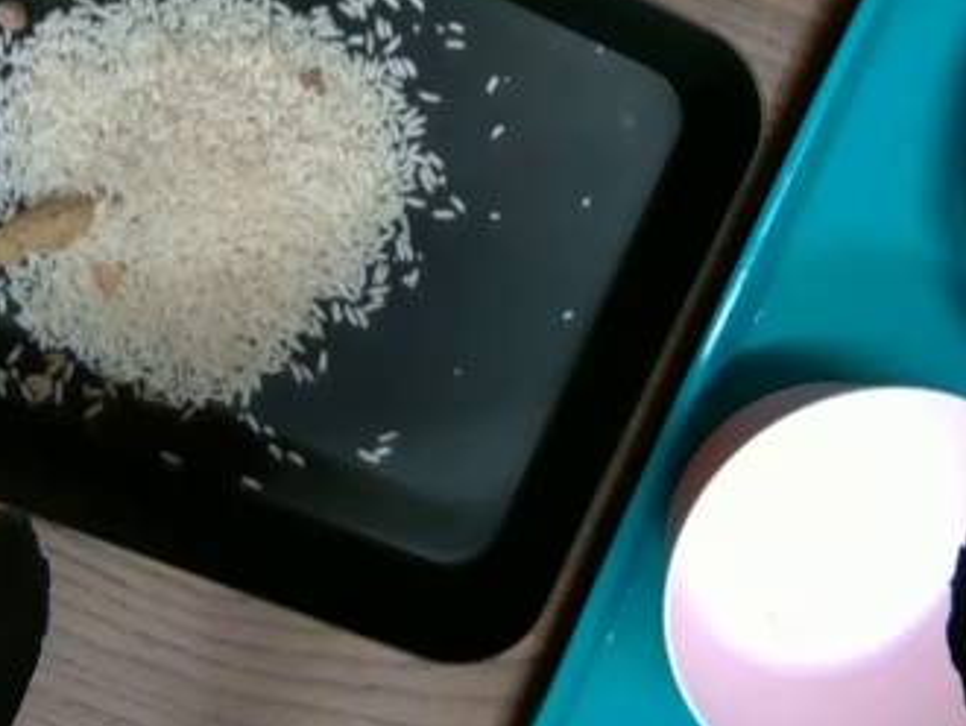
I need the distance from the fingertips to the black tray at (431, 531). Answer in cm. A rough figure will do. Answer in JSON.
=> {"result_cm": 21}
